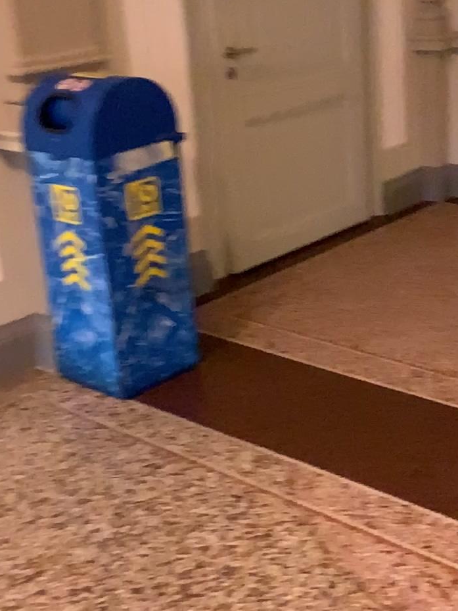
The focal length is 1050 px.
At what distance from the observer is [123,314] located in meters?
3.57

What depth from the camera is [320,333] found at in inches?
156

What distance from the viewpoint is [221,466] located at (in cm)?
311

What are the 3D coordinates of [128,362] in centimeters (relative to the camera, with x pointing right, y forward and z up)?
(-34, 362, -20)

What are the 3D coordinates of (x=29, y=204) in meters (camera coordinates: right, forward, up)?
(-0.67, 3.54, 0.34)

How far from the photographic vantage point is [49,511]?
117 inches

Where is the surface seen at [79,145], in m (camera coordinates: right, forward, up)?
(-0.49, 3.40, 0.52)

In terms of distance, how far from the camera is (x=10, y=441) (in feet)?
11.1

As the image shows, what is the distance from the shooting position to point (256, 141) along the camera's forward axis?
4.76m

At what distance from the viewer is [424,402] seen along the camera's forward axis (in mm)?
3382

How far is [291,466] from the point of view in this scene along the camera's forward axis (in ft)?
10.1

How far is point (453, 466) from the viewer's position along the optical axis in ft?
9.83
